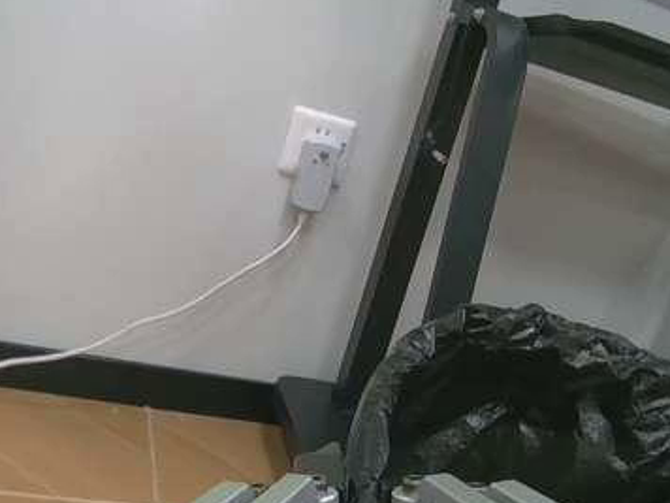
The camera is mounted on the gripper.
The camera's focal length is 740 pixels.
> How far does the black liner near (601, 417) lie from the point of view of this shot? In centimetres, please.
27 centimetres
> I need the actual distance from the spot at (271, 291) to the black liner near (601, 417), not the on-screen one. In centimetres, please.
75 centimetres
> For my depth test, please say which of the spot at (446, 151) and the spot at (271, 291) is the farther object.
the spot at (271, 291)
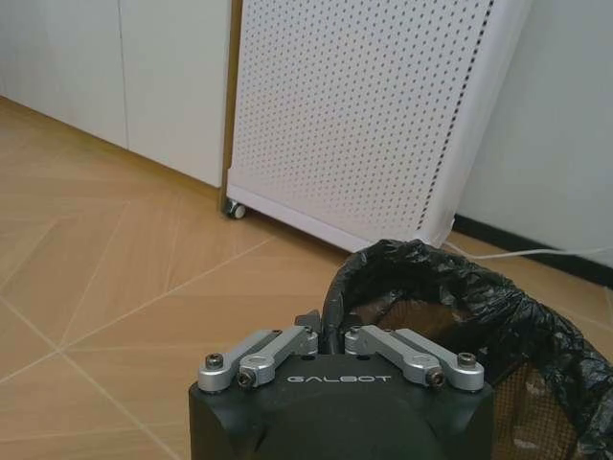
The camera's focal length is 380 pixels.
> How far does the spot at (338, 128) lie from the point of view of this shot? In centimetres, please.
80 centimetres
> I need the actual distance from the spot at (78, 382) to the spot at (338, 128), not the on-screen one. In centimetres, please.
65 centimetres
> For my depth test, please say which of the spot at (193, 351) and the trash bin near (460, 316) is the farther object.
the spot at (193, 351)
